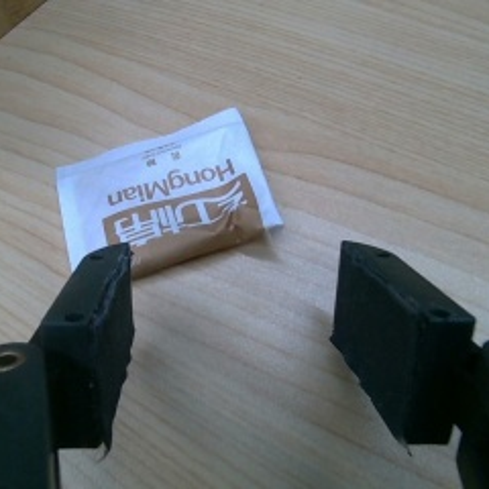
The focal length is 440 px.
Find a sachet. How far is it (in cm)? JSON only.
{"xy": [174, 200], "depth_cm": 12.7}
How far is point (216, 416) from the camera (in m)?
0.10
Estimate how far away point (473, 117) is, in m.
0.14
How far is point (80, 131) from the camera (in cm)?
15.3
